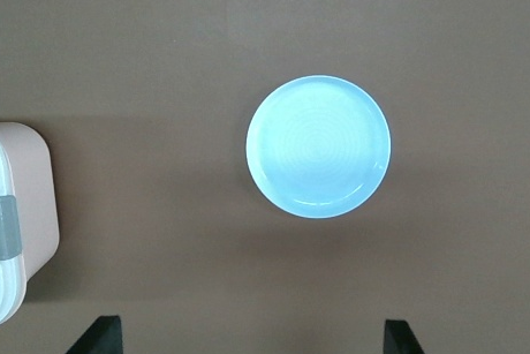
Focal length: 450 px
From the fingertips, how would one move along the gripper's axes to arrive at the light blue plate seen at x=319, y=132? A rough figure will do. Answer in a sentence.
To touch the light blue plate, the robot must shift its gripper 0.06 metres to the right, 0.06 metres up and 0.43 metres forward.

